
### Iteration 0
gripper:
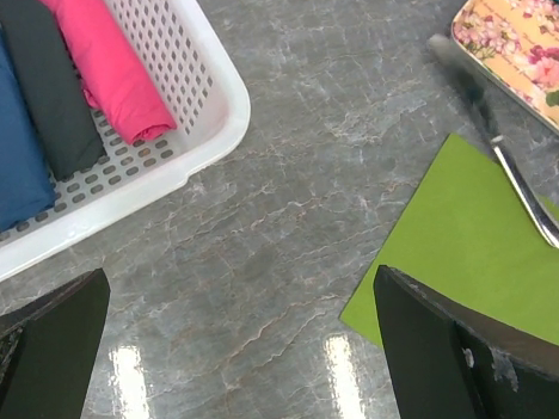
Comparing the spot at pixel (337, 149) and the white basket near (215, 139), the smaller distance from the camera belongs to the white basket near (215, 139).
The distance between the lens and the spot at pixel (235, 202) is 0.393 metres.

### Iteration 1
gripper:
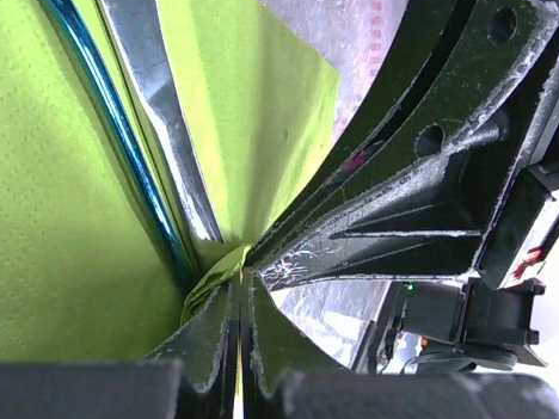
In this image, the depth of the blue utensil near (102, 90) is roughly 0.095 metres.
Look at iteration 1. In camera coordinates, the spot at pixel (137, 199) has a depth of 0.113 metres.
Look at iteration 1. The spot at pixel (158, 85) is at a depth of 0.112 metres.
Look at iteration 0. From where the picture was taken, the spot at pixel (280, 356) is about 0.371 metres away.
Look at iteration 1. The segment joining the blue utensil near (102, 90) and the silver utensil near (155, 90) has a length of 0.018 metres.
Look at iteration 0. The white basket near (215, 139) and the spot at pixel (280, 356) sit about 0.184 metres from each other.
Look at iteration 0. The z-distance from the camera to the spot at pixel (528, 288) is 0.424 metres.
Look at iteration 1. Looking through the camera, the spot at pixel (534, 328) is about 0.441 metres away.
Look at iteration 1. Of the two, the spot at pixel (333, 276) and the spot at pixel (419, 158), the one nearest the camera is the spot at pixel (419, 158).
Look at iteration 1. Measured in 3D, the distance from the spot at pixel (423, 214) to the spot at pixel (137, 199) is 0.096 metres.
